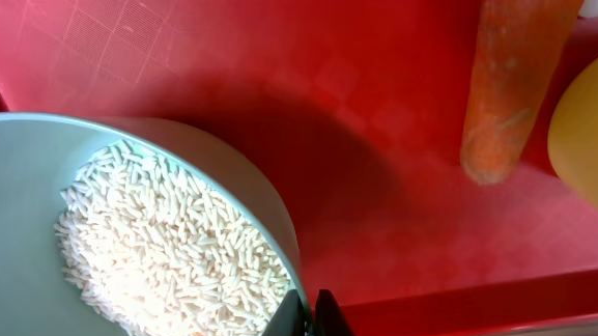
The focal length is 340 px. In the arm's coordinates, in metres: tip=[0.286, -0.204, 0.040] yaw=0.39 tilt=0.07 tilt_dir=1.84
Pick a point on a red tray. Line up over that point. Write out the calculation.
Red tray: pixel (324, 82)
Going straight down, the gripper lands at: (309, 225)
Error right in the picture ≈ 0.005 m
Error up in the picture ≈ 0.056 m
Picture right, in the arm's axes = (cos(yaw), sin(yaw)) = (cos(0.39), sin(0.39)) = (0.925, 0.380)
Picture up, in the arm's axes = (-sin(yaw), cos(yaw)) = (-0.380, 0.925)
Move = error right × picture right + error up × picture up = 0.005 × (0.925, 0.380) + 0.056 × (-0.380, 0.925) = (-0.017, 0.054) m
Goal = tip + move = (0.286, -0.204) + (-0.017, 0.054) = (0.269, -0.150) m
Distance to move = √((-0.017)² + 0.054²) = 0.057 m
Lined up to begin with (within 0.02 m)? 0.057 ≥ 0.02, so no
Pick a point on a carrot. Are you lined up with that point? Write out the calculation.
Carrot: pixel (524, 29)
Going straight down, the gripper lands at: (309, 225)
Error right in the picture ≈ 0.057 m
Error up in the picture ≈ 0.073 m
Picture right, in the arm's axes = (cos(yaw), sin(yaw)) = (cos(0.39), sin(0.39)) = (0.925, 0.380)
Picture up, in the arm's axes = (-sin(yaw), cos(yaw)) = (-0.380, 0.925)
Move = error right × picture right + error up × picture up = 0.057 × (0.925, 0.380) + 0.073 × (-0.380, 0.925) = (0.025, 0.089) m
Goal = tip + move = (0.286, -0.204) + (0.025, 0.089) = (0.311, -0.115) m
Distance to move = √(0.025² + 0.089²) = 0.092 m
Lined up (within 0.02 m)? 0.092 ≥ 0.02, so no
